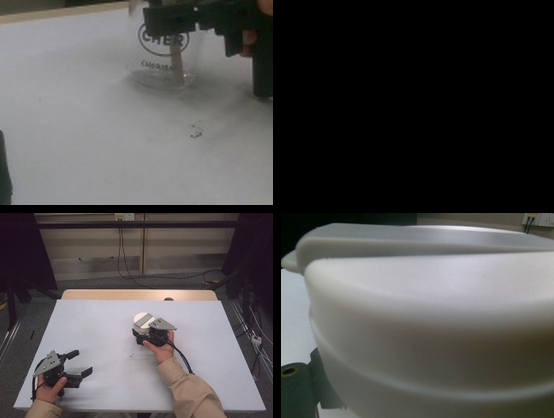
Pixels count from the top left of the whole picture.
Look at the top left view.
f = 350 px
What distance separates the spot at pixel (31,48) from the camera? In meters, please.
0.387
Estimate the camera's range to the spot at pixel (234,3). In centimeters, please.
25.7
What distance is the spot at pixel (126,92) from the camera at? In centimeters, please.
31.9
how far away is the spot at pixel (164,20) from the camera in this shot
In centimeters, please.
27.2
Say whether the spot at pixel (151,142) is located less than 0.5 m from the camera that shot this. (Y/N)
Y
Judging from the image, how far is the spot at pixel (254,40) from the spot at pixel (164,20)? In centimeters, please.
8.9
